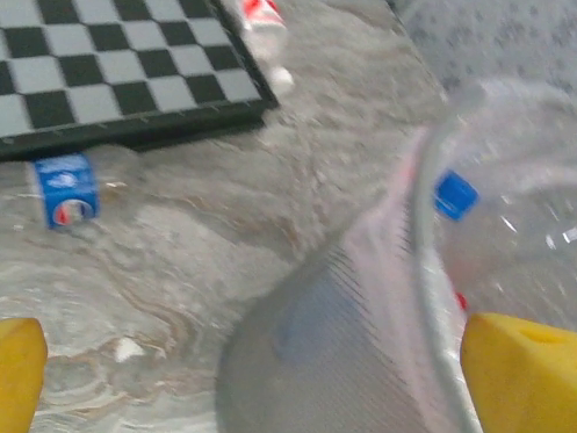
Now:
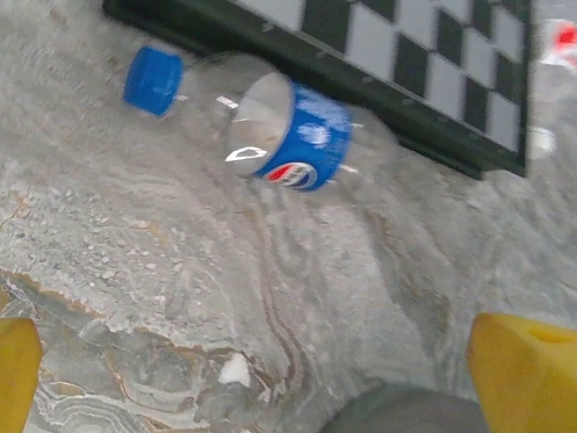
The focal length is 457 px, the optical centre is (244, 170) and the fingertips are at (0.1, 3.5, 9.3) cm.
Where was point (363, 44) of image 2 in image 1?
[88, 108]
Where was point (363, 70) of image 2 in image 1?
[96, 122]
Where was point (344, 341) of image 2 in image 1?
[207, 289]
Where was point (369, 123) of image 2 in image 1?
[107, 151]
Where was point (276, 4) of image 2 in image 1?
[7, 124]
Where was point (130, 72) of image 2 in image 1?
out of view
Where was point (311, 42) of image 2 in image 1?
[45, 130]
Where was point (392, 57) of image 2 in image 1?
[116, 102]
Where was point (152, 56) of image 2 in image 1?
out of view
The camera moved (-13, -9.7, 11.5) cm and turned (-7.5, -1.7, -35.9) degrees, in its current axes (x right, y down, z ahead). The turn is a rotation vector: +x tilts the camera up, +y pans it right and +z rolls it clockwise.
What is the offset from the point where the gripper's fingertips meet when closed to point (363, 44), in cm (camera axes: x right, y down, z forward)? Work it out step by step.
Match in image 1: (88, 108)
Lens distortion: small
With the camera's turn undone = (88, 108) rotated by (7.5, 1.7, 35.9) degrees = (183, -29)
Parallax in x = 183 - 363 = -180 px
Pixels from centre = 183 - 244 = -61 px
Depth = (focal length × move right - pixels from centre × move ahead) / parallax = (457 × (-13) - (-61) × 11.5) / (-180) = (-5941 - (-701.5)) / (-180) = -5239.5 / (-180) = 29.1 cm
Right of the camera = (x - centre x) × depth / focal length = (363 - 244) × 29.1 / 457 = 7.6 cm
Down from the camera = (y - centre y) × depth / focal length = (44 - 170) × 29.1 / 457 = -8.0 cm
Offset = (right, down, depth) - fingertips = (7.6, -8.0, 29.1) - (0.1, 3.5, 9.3) = (7.5, -11.5, 19.8) cm
If I closed now, would that point be between the fingertips? no
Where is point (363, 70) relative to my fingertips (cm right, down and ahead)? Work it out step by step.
Match in image 1: (96, 122)
Lens distortion: small
With the camera's turn undone = (96, 122) rotated by (7.5, 1.7, 35.9) degrees = (181, -12)
Parallax in x = 181 - 363 = -182 px
Pixels from centre = 181 - 244 = -63 px
Depth = (focal length × move right - pixels from centre × move ahead) / parallax = (457 × (-13) - (-63) × 11.5) / (-182) = (-5941 - (-724.5)) / (-182) = -5216.5 / (-182) = 28.7 cm
Right of the camera = (x - centre x) × depth / focal length = (363 - 244) × 28.7 / 457 = 7.5 cm
Down from the camera = (y - centre y) × depth / focal length = (70 - 170) × 28.7 / 457 = -6.3 cm
Offset = (right, down, depth) - fingertips = (7.5, -6.3, 28.7) - (0.1, 3.5, 9.3) = (7.4, -9.8, 19.4) cm
If I closed now, would that point be between the fingertips? no
